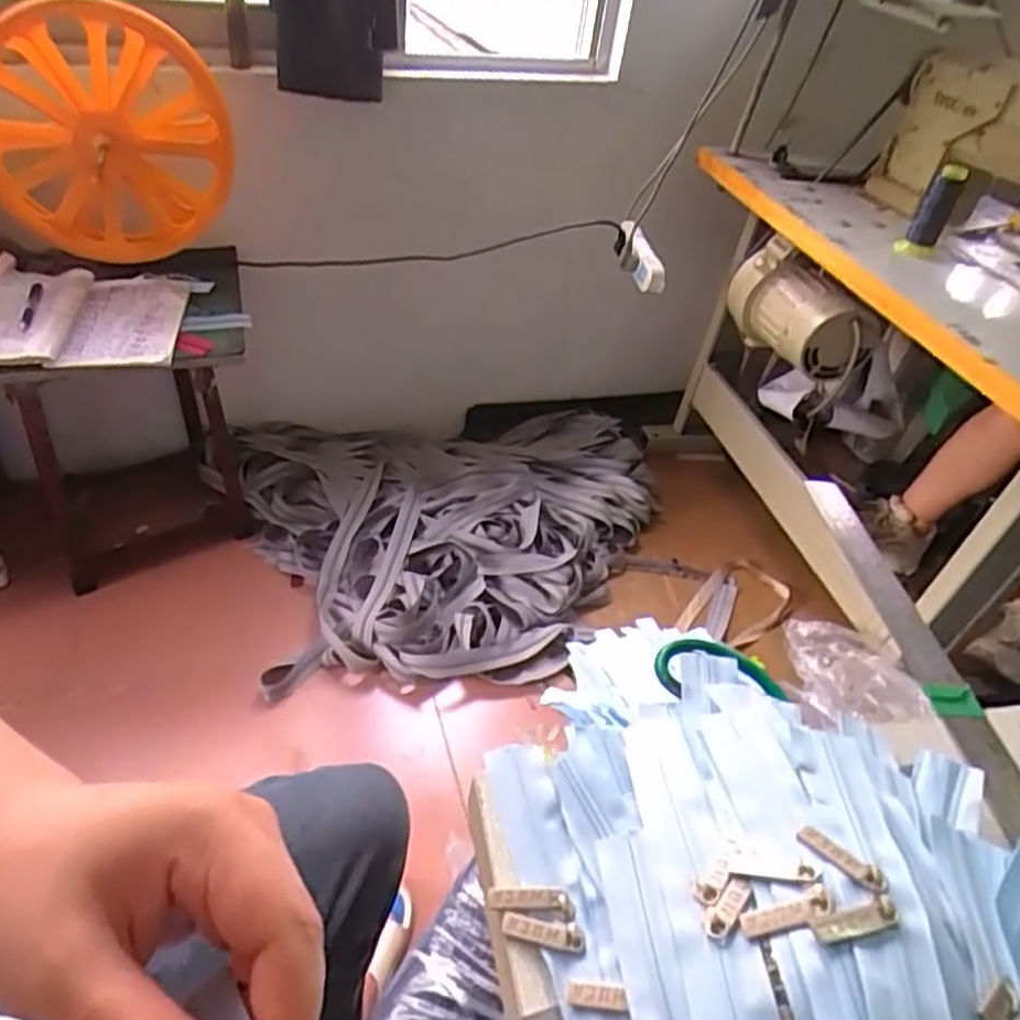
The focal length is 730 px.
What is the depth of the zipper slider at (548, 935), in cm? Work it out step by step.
Edge pixels: (501, 926), (584, 940)
True size ≈ 3.9 cm
Size in pixels = sqrt((584 - 501)^2 + (940 - 926)^2) = 84 px
Distance = focal length * true size / size in pixels = 730 * 3.9 / 84 = 33.9 cm
